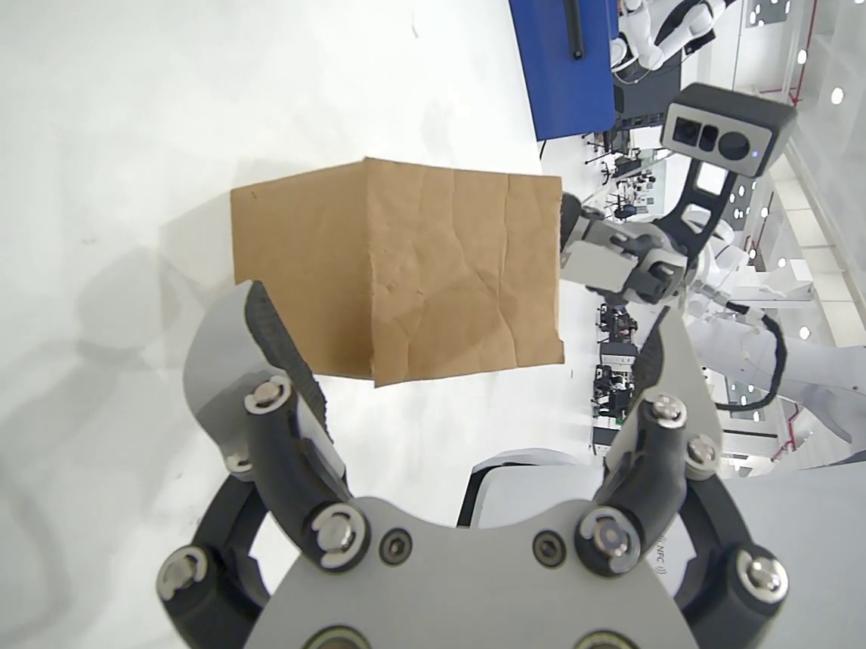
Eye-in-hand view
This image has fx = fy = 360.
Query: Verify: width of the cardboard at (394, 271) > 2 inches? Write 1 for yes and 0 for no.
Result: 1
Query: how long the cardboard at (394, 271) in real life
(Unit: inches) No need to be exact. Answer in a sentence.
Result: Physically, the cardboard at (394, 271) is about 6 inches in length.
